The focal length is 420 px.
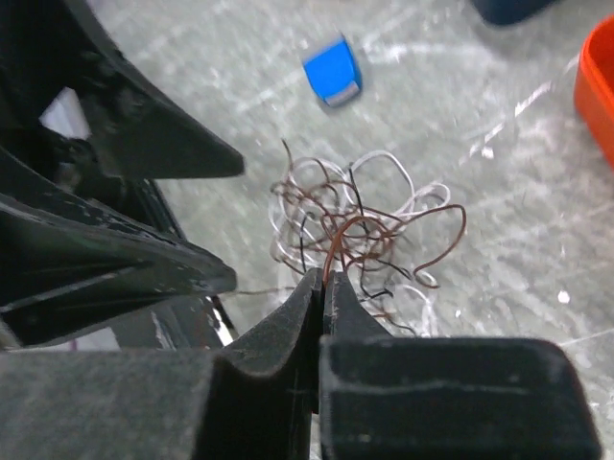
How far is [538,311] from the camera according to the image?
260 millimetres

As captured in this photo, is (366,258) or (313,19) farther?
(313,19)

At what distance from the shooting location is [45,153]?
0.666 feet

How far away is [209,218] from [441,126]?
0.233 metres

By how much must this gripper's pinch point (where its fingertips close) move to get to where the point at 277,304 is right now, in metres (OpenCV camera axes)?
(-0.032, 0.045, 0.211)

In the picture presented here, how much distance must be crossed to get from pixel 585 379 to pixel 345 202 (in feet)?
0.683

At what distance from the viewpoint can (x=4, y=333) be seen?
151 millimetres

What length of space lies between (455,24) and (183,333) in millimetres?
362

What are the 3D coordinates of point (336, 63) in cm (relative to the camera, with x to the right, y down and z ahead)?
(2.5, -13.9, 34.6)

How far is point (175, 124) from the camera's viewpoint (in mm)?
224

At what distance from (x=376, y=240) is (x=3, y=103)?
23.6cm

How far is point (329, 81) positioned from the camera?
0.348 metres

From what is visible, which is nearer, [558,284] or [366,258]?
[558,284]

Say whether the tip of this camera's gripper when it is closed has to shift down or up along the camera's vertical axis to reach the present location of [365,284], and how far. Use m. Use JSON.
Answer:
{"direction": "down", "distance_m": 0.024}

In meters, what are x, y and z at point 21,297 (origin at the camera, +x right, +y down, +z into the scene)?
(-0.098, 0.023, 0.152)

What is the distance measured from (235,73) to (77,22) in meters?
0.252

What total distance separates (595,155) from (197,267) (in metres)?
0.259

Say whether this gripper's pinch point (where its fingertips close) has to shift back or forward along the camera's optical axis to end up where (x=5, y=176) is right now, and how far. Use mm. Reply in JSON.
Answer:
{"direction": "back", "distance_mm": 21}

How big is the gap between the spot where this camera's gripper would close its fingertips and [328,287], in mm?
25

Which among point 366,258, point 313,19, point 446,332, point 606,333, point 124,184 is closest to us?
point 606,333

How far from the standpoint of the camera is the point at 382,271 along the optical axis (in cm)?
31.8

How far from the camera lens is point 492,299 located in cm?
27.5

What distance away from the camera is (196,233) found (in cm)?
42.0

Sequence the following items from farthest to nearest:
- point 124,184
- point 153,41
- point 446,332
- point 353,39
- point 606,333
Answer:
point 153,41
point 124,184
point 353,39
point 446,332
point 606,333

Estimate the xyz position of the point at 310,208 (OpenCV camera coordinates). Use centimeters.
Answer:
(0.3, -1.9, 36.0)

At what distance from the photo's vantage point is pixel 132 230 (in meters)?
0.154

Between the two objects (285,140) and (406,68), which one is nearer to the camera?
(406,68)
